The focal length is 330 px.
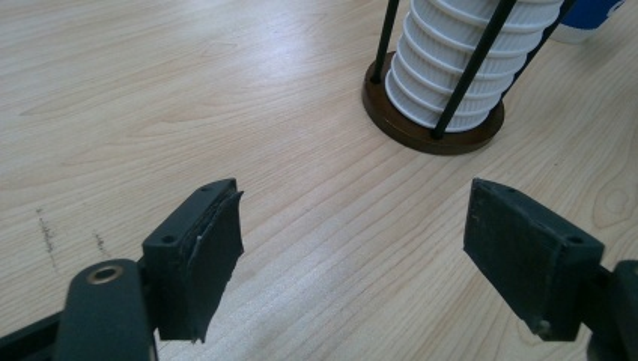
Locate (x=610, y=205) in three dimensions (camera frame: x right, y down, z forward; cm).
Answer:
(19.4, 1.6, 21.6)

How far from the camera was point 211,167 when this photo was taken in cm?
20.3

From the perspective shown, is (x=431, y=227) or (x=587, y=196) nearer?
(x=431, y=227)

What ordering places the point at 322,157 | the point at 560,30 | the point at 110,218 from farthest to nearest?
the point at 560,30 → the point at 322,157 → the point at 110,218

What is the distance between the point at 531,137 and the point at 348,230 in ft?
0.551

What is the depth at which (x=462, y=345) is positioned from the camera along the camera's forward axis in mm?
159

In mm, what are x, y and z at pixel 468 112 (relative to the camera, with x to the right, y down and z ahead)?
(96, -44, 209)

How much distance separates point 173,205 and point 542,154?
0.254 metres

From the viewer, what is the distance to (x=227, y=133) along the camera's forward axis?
0.722ft

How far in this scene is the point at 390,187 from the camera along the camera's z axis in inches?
8.19

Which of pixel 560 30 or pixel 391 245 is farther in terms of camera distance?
pixel 560 30

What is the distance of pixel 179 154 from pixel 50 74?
0.415 ft

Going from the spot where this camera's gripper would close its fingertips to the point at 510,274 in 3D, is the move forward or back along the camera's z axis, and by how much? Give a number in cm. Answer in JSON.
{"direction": "back", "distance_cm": 3.2}

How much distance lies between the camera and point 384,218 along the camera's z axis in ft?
0.639

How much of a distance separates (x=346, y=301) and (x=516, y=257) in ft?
0.337

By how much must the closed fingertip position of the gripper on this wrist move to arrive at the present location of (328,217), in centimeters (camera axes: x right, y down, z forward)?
(-0.4, 1.4, 7.9)

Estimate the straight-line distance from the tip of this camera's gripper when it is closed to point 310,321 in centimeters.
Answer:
7.8

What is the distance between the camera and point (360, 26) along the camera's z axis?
0.308m

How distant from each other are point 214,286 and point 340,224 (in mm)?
116

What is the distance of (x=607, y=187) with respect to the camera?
0.225 meters

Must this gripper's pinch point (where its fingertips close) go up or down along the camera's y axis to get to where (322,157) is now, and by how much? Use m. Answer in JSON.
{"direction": "up", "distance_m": 0.023}

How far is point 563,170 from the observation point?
9.06 inches

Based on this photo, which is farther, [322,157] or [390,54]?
[390,54]

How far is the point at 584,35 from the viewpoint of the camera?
1.051 feet

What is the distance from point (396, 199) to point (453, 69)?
8.2cm

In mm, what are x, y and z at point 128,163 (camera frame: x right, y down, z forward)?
(-117, -11, 200)

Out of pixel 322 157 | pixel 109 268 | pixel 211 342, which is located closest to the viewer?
pixel 109 268
